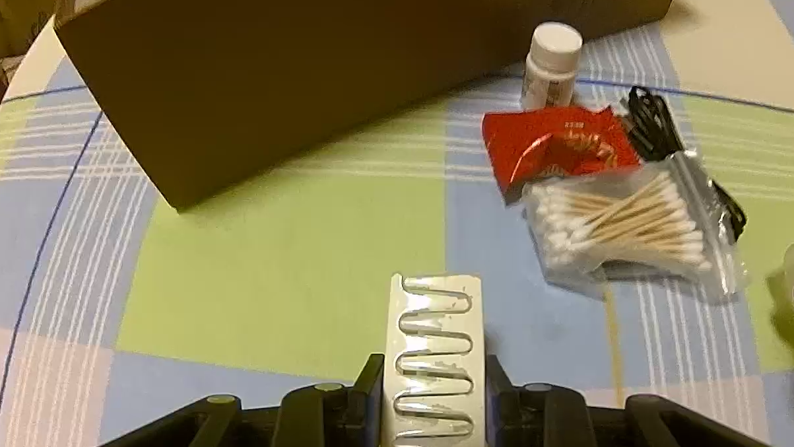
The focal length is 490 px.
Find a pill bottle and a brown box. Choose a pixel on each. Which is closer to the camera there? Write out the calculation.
Pill bottle: at (551, 67), depth ~ 22.5 cm
Brown box: at (381, 45), depth ~ 20.4 cm
Comparison: 20.4 < 22.5
Closer to the camera: brown box
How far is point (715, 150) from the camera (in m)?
0.248
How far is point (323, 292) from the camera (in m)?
0.203
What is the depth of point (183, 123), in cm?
17.9
